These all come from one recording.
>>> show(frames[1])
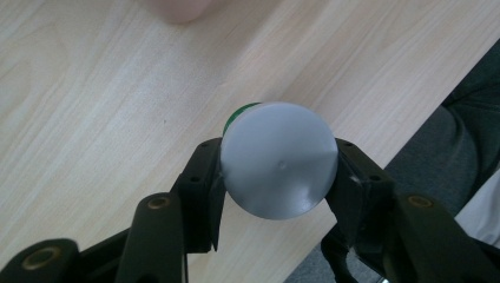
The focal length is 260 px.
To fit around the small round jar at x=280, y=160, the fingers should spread 1.5 in.
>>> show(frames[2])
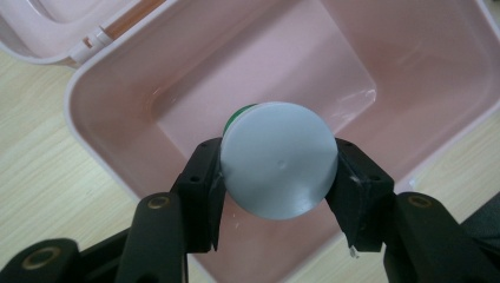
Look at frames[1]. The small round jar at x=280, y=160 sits 3.1 in from the camera.
